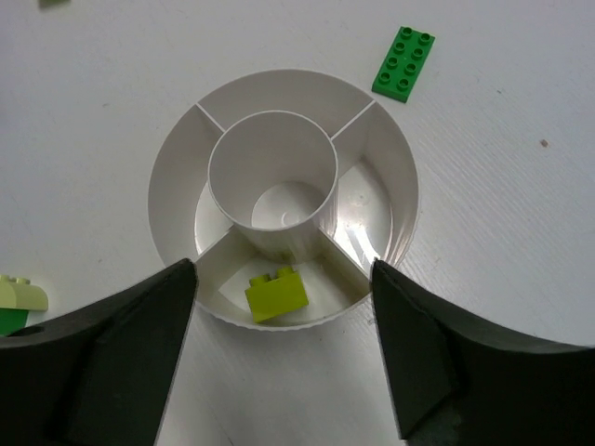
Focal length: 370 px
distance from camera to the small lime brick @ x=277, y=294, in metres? 0.207 m
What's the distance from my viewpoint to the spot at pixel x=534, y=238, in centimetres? 26.8 cm
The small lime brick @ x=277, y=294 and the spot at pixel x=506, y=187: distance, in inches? 7.8 in
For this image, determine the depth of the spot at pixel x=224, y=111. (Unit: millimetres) 224 mm
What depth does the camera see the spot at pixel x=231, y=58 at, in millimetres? 330 mm
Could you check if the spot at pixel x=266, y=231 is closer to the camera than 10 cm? No
